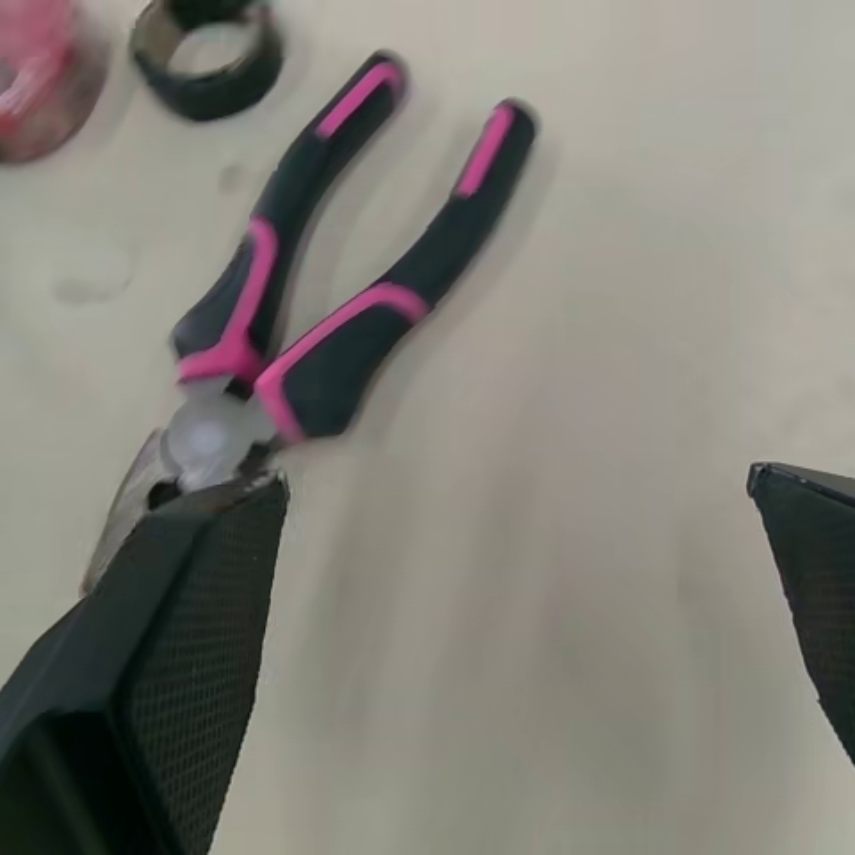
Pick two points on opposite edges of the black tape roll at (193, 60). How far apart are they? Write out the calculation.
Actual size ≈ 4.3 cm
Opposite edges: (134, 60), (282, 60)
Size in the image = 282 - 134 = 148 px
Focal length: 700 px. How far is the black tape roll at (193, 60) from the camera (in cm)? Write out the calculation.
Distance from the camera = focal length × actual size / size in the image = 700 × 4.3 / 148 = 20.3 cm
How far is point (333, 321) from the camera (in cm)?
16.0
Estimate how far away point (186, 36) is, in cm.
21.3
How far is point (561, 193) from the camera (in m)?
0.173
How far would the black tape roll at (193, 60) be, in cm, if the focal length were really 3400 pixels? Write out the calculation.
Distance from the camera = focal length × actual size / size in the image = 3400 × 4.3 / 148 = 98.8 cm
